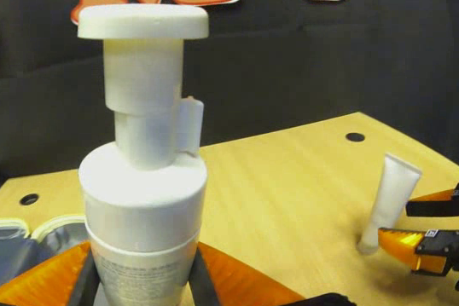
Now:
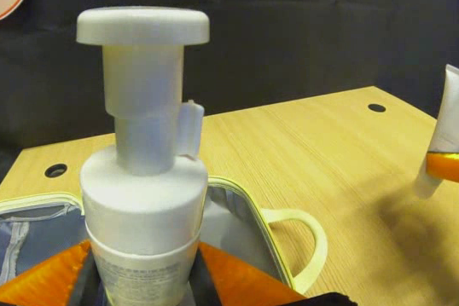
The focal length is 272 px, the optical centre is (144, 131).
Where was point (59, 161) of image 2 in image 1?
[33, 191]
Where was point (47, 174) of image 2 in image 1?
[21, 202]
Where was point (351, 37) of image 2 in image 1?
[322, 61]
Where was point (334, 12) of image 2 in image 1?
[299, 37]
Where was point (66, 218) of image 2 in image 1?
[18, 240]
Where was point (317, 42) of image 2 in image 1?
[282, 70]
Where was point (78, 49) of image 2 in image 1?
[42, 92]
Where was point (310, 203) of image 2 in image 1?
[241, 243]
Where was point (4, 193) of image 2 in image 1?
out of view
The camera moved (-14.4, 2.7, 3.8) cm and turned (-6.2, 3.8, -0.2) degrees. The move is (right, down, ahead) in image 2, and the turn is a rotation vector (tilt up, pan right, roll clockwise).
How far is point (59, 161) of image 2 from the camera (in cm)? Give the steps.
In image 1: (33, 191)
Lens distortion: too large to triangulate
Depth ≈ 68.2 cm
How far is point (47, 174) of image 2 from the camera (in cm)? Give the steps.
In image 1: (21, 202)
Lens distortion: too large to triangulate
Depth ≈ 63.3 cm
